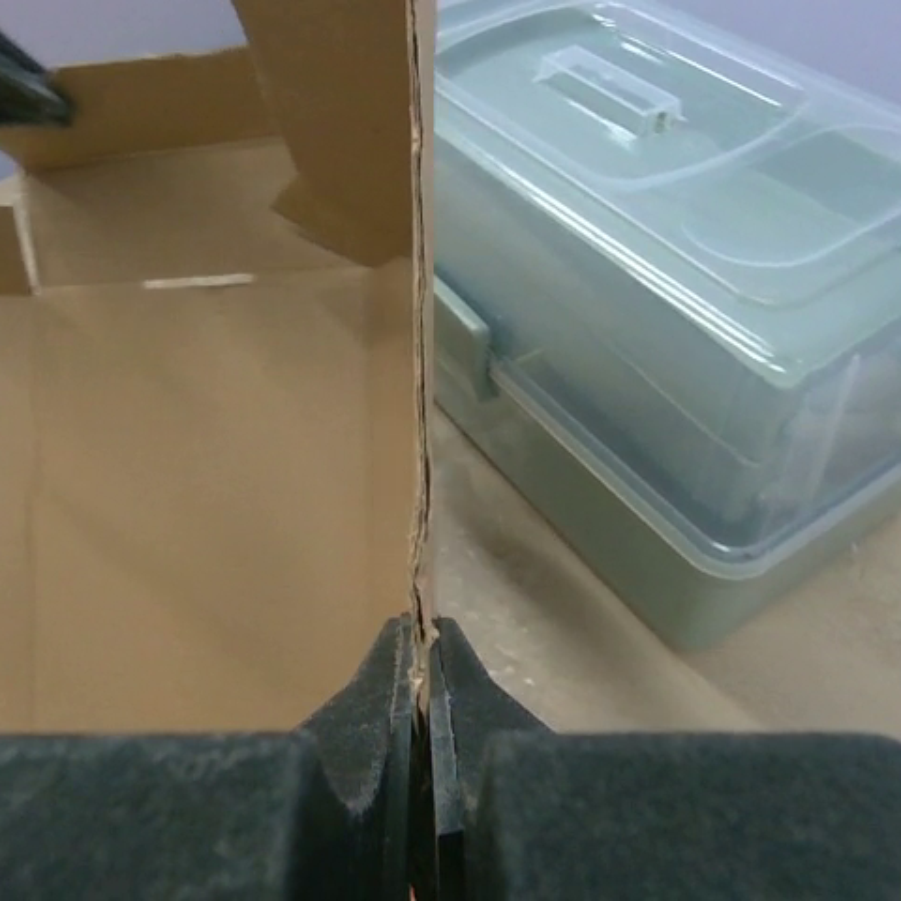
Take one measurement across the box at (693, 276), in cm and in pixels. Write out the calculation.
Real size ≈ 21.8 cm
Edge pixels: (616, 456), (787, 62)
Size in the image = √((787 − 616)² + (456 − 62)²) = 430 px
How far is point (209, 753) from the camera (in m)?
0.034
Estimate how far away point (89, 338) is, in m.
0.414
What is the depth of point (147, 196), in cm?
40.2
